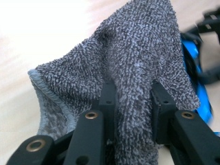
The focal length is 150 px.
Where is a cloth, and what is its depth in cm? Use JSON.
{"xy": [132, 69], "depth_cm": 8.5}
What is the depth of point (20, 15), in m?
0.258
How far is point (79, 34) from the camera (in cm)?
24.6
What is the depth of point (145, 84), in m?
0.083
